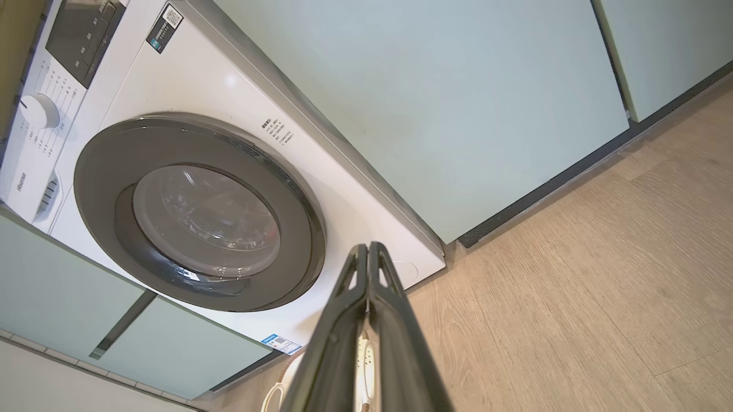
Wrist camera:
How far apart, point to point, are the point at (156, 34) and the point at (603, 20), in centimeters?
68.8

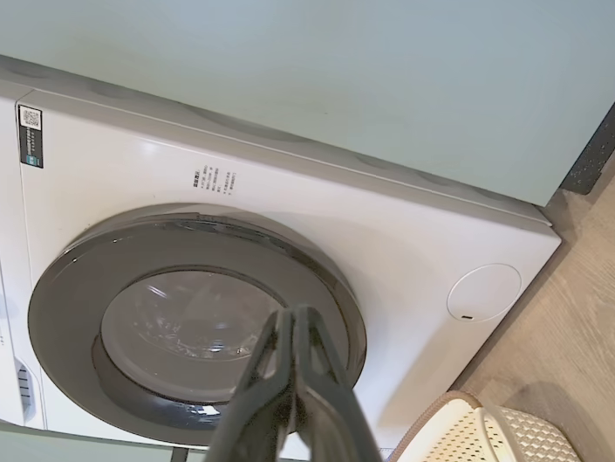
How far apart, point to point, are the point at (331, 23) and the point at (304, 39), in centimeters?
3.2

